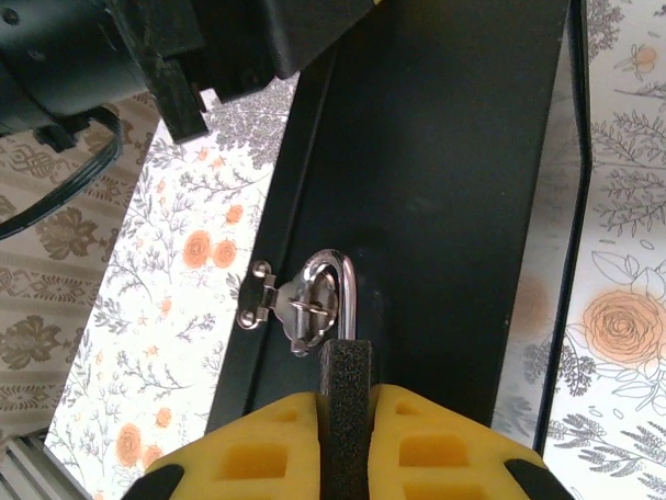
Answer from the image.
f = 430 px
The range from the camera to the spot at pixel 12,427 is 53.3 cm.
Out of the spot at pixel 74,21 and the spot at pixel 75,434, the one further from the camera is the spot at pixel 75,434.
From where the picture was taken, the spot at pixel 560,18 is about 11.0 cm away.
